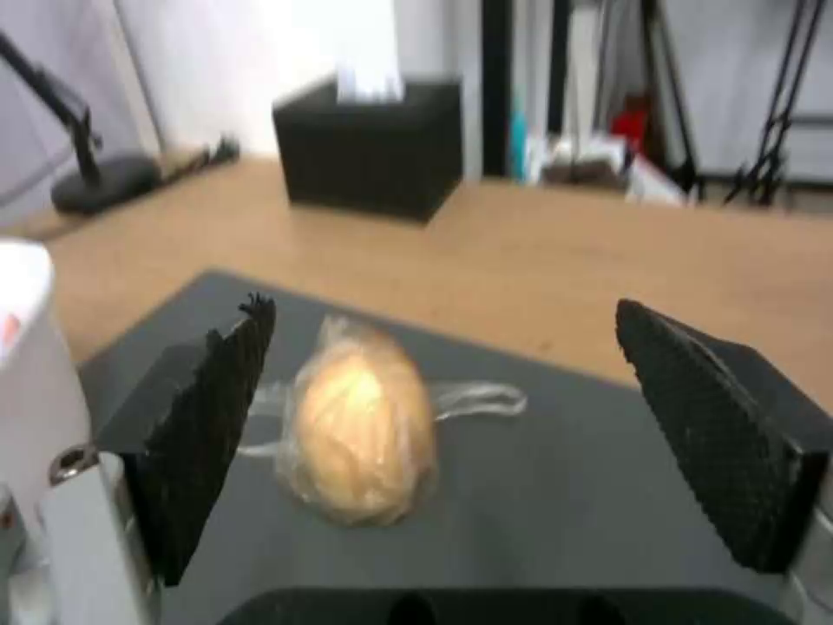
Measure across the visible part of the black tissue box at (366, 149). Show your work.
True size ~ 21.0 cm
Edge pixels: (279, 149), (460, 151)
Apparent size = sqrt((460 - 279)**2 + (151 - 149)**2) = 181 px
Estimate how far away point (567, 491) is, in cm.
20.9
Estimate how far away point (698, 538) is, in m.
0.188
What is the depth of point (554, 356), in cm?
27.2
